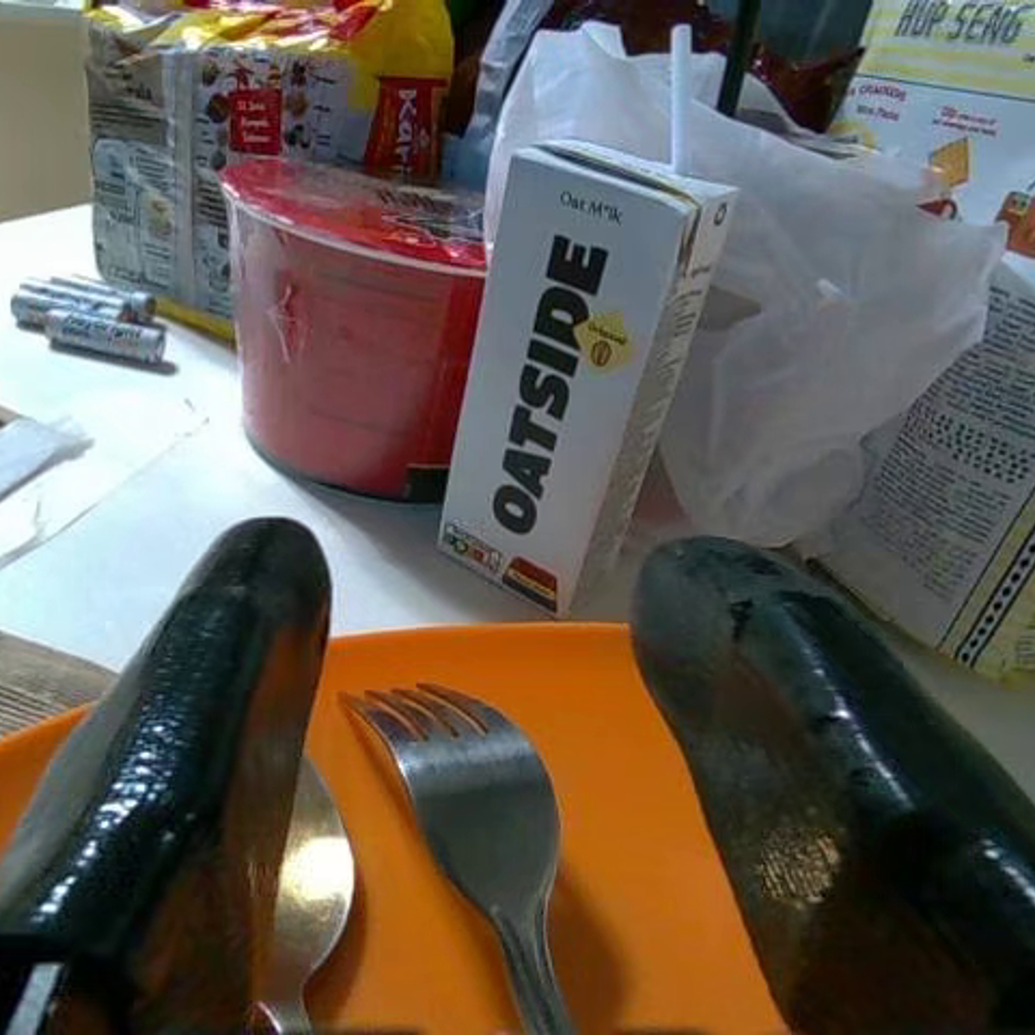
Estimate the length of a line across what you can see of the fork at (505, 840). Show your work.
True span: about 2.3 cm
Endpoints: (443, 875), (560, 811)
Span in pixels = sqrt((560 - 443)^2 + (875 - 811)^2) = 133 px
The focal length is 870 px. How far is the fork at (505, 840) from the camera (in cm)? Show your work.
Depth = focal length * true span / span in pixels = 870 * 2.3 / 133 = 15.0 cm
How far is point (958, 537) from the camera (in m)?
0.234
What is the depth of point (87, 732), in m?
0.065
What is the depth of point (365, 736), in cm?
16.9
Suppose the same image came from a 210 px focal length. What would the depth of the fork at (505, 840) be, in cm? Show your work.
Depth = focal length * true span / span in pixels = 210 * 2.3 / 133 = 3.6 cm
